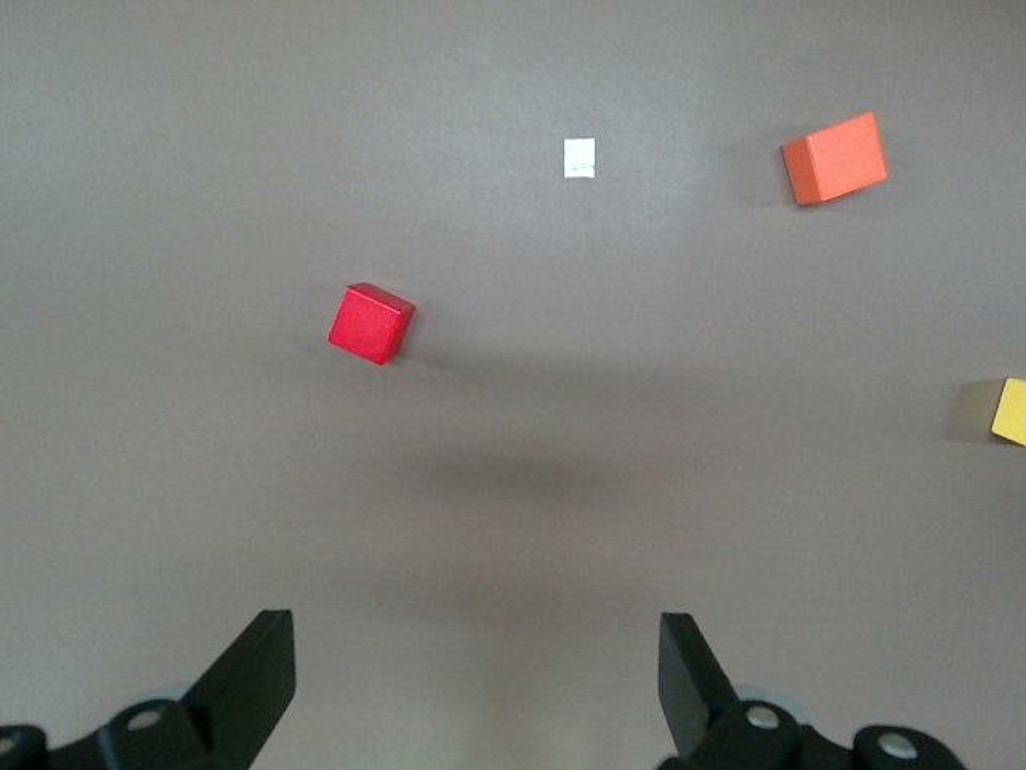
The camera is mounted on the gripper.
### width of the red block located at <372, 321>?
2.2 in.

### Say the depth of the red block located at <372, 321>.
19.1 in.

